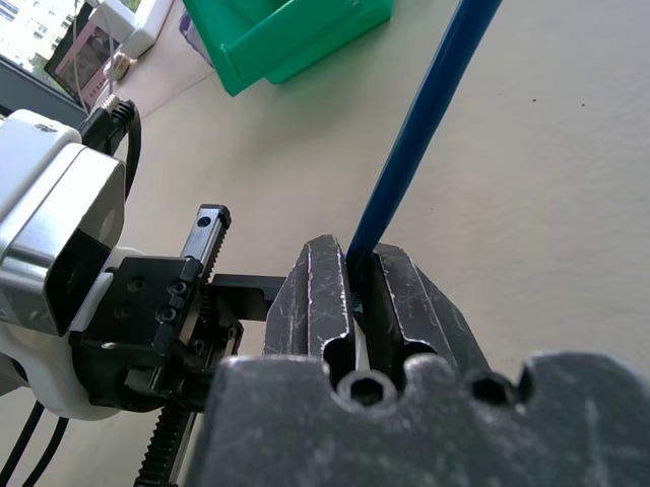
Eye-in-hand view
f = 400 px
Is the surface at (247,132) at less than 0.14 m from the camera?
Nope

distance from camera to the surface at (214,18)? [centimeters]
26.2

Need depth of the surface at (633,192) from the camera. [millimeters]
124

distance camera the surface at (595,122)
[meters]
0.140

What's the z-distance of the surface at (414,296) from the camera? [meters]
0.075

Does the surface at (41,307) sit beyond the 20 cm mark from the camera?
Nope

